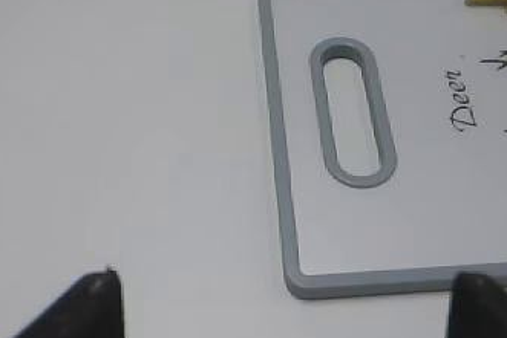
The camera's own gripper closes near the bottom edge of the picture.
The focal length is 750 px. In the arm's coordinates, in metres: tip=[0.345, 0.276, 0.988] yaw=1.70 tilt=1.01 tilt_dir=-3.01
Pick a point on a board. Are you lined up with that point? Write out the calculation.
Board: at (389, 230)
Spot straight below the gripper: below the image
Error right in the image ≈ 0.059 m
Error up in the image ≈ 0.148 m
Image right, in the arm's axes = (cos(yaw), sin(yaw)) = (cos(1.70), sin(1.70)) = (-0.129, 0.992)
Image up, in the arm's axes = (-sin(yaw), cos(yaw)) = (-0.992, -0.129)
Move = error right × image right + error up × image up = 0.059 × (-0.129, 0.992) + 0.148 × (-0.992, -0.129) = (-0.154, 0.039) m
Target = tip + move = (0.345, 0.276) + (-0.154, 0.039) = (0.191, 0.315) m
Distance to move = √((-0.154)² + 0.039²) = 0.159 m
Lined up (within 0.02 m)? 0.159 ≥ 0.02, so no
